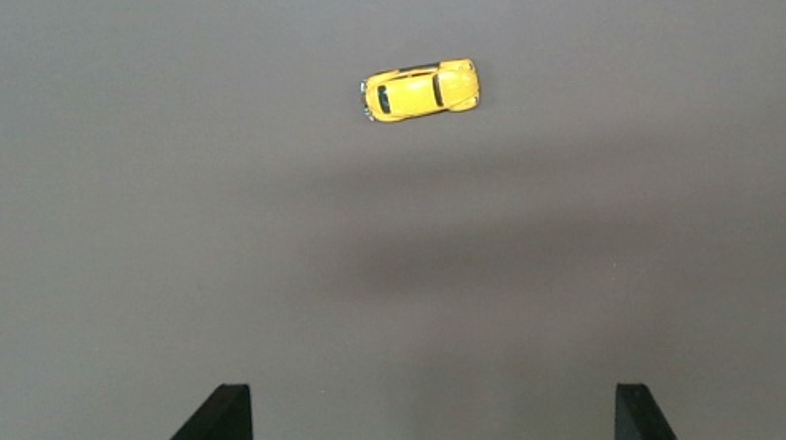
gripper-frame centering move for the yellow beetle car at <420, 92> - 3.9 cm left, 8.9 cm up
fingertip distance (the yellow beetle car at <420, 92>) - 41.5 cm
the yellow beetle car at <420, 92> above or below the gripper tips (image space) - above
